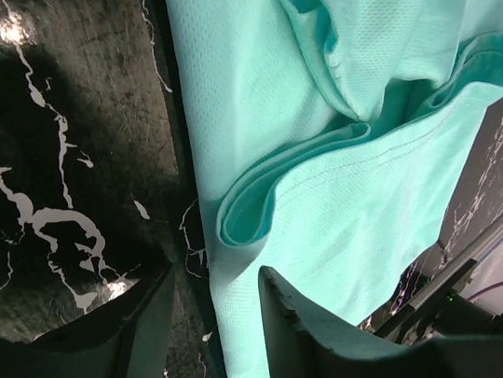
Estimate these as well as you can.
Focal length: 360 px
How far must the arm move sideways so the gripper is aligned with the cloth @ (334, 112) (cm)?
5 right
How far must the end effector move forward until its tips are level with the cloth (cm)?
6
